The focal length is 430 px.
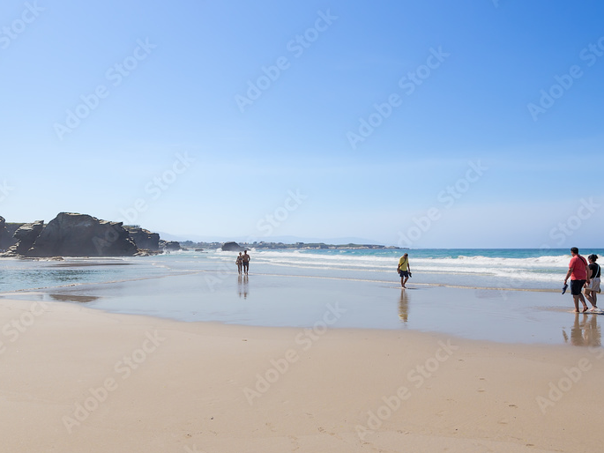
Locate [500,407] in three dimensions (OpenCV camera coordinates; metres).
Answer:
(2.59, 2.36, 5.29)

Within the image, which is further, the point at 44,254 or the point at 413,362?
the point at 44,254

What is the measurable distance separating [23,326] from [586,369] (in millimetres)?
12976

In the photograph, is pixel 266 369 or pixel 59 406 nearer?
pixel 59 406

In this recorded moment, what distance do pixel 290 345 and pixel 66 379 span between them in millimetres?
4083

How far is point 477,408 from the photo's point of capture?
5282 mm

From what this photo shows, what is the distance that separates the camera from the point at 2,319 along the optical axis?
12.8 m

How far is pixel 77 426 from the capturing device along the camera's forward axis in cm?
504

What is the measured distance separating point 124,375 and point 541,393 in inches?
251

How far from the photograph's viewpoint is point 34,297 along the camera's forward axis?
19337 mm

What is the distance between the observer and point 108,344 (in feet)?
30.8

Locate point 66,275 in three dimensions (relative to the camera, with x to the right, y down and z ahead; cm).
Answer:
(-1738, 372, 3331)

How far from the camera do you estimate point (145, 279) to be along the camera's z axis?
96.6 feet

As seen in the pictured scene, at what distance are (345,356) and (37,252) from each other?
292ft

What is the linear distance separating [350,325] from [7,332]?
328 inches

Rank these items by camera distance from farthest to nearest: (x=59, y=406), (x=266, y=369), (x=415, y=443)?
(x=266, y=369) → (x=59, y=406) → (x=415, y=443)

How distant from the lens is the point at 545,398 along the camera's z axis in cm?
559

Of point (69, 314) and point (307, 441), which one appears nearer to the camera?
point (307, 441)

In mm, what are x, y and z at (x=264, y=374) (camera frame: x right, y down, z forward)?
(-595, 2427, 6984)

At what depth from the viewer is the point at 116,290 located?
22.7 m

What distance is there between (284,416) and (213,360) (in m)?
3.14

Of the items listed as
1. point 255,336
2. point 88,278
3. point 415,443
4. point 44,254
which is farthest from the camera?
point 44,254

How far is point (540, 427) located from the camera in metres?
4.67
